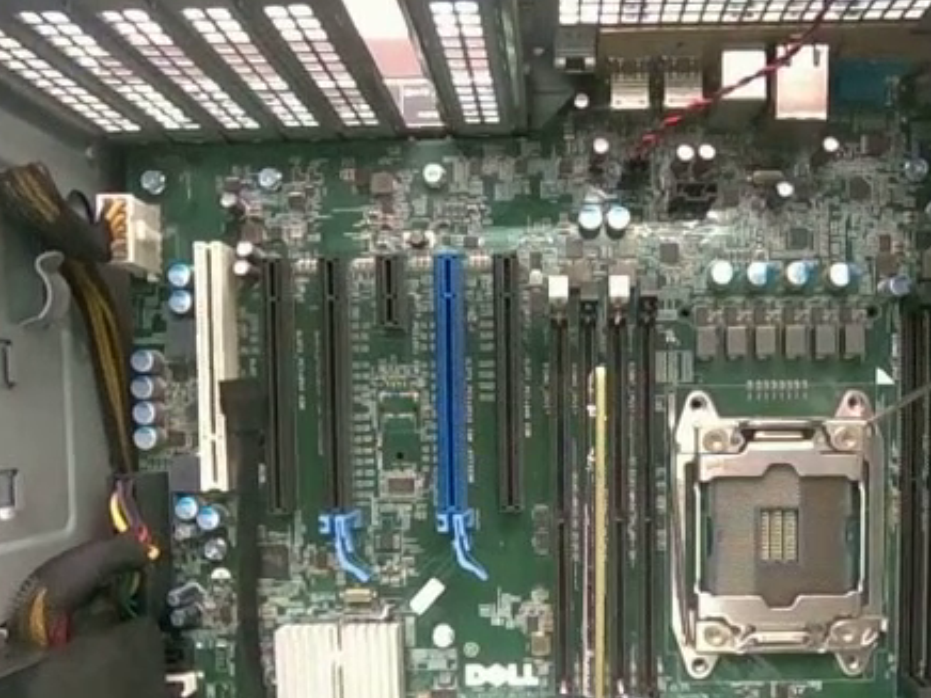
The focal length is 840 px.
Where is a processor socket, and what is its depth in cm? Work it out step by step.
Pixel: (778, 545)
Edge pixels: (776, 418), (779, 653)
Size in pixels = √((779 - 776)² + (653 - 418)²) = 235 px
Actual size ≈ 8.4 cm
Depth = focal length × actual size / size in pixels = 840 × 8.4 / 235 = 30.0 cm
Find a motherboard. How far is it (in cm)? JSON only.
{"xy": [654, 423], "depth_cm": 30.1}
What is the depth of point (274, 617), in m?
0.307
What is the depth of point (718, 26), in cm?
25.8
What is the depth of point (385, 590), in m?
0.306
